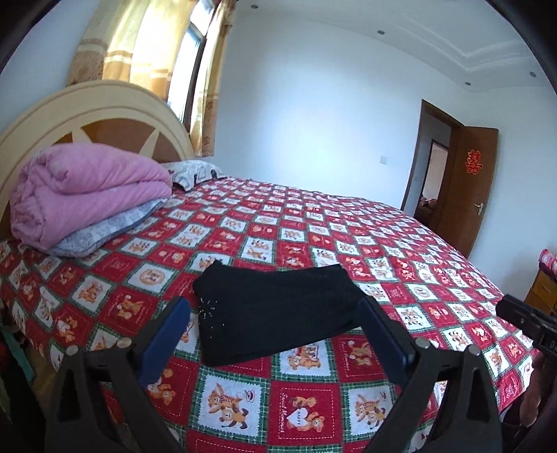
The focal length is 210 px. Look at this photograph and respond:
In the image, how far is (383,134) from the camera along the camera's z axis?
2119 mm

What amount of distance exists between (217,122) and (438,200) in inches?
130.00

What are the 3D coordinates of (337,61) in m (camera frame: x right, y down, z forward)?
(0.770, -2.087, 1.790)

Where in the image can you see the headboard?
[70,117]

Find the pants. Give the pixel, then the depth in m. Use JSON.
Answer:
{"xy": [274, 314], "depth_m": 0.309}

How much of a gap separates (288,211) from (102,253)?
748mm

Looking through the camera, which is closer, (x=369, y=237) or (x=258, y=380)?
(x=258, y=380)

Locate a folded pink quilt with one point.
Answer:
[87, 187]

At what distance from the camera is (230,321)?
278mm

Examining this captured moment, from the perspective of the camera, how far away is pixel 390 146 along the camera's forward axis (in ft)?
7.12

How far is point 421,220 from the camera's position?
12.399ft

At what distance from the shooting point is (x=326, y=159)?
2.30m

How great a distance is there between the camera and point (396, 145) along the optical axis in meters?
2.15

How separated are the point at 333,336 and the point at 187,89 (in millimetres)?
2004

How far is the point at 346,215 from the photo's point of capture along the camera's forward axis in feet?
3.47

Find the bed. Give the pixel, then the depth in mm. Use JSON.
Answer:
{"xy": [401, 244], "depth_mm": 777}

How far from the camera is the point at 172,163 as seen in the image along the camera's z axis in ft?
3.50

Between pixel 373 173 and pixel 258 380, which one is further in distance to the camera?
pixel 373 173

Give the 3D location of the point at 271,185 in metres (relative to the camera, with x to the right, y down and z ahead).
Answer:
(-0.006, -0.380, 1.508)

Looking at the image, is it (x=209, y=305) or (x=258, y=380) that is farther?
(x=209, y=305)

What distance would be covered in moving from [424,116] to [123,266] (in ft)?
11.29
